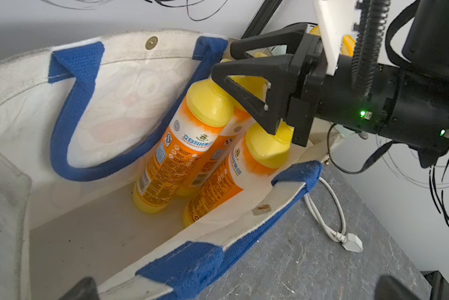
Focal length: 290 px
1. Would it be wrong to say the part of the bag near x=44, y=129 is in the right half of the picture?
Yes.
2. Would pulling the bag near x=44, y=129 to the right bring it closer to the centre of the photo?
Yes.
